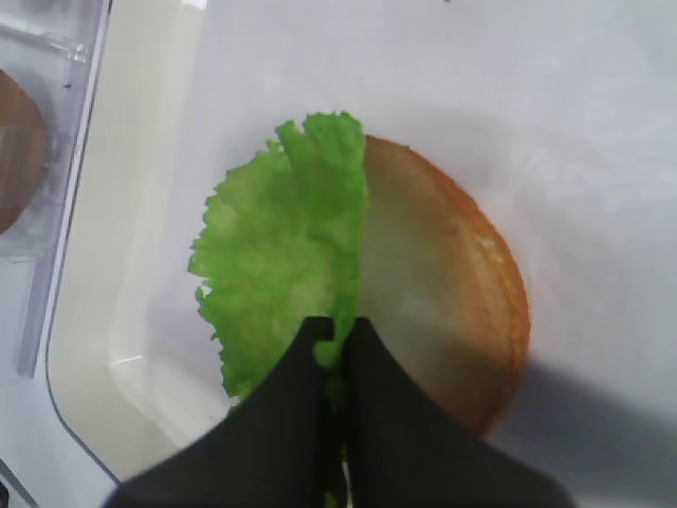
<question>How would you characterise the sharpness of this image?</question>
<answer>Somewhat soft and blurry</answer>
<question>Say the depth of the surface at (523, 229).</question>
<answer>138 mm</answer>
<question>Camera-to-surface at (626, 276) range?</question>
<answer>126 mm</answer>
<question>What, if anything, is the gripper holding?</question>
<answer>A green leaf resembling lettuce</answer>
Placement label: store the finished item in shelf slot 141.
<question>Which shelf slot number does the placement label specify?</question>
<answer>The label specifies shelf slot 141.</answer>
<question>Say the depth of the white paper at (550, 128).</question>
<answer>134 mm</answer>
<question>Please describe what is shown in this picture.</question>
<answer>A dark gripper holds a green, frilly-edged leaf resembling lettuce over a round, bun-like item on a white, paper-like surface, with part of a clear plastic container visible at the left.</answer>
